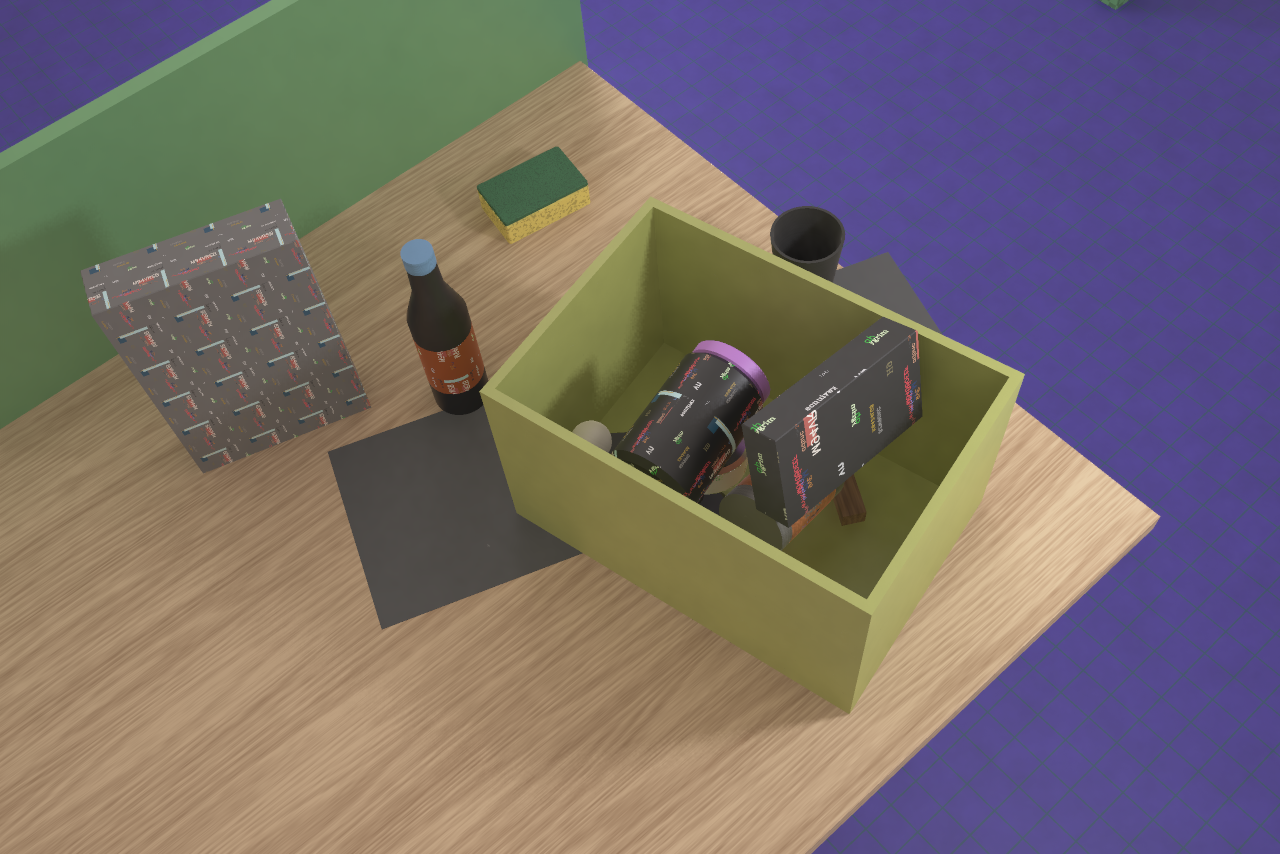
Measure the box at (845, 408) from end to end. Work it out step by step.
Actual span: about 18.8 cm
Edges: (752, 486), (918, 348)
Span in pixels = sqrt((918 - 752)^2 + (486 - 348)^2) = 216 px
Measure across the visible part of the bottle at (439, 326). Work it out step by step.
Actual span: about 5.8 cm
Edges: (412, 336), (469, 317)
Span in pixels = sqrt((469 - 412)^2 + (336 - 317)^2) = 60 px
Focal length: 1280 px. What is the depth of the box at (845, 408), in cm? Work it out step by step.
Distance from the camera = focal length * actual span / span in pixels = 1280 * 18.8 / 216 = 111.4 cm
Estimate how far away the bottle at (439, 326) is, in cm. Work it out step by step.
Distance from the camera = focal length * actual span / span in pixels = 1280 * 5.8 / 60 = 123.7 cm
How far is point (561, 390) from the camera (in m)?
1.21
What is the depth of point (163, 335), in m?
1.15
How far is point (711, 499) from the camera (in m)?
1.23
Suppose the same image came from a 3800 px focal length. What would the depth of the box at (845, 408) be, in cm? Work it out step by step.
Distance from the camera = focal length * actual span / span in pixels = 3800 * 18.8 / 216 = 330.7 cm
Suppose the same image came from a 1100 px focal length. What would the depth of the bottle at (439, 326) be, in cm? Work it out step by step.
Distance from the camera = focal length * actual span / span in pixels = 1100 * 5.8 / 60 = 106.3 cm
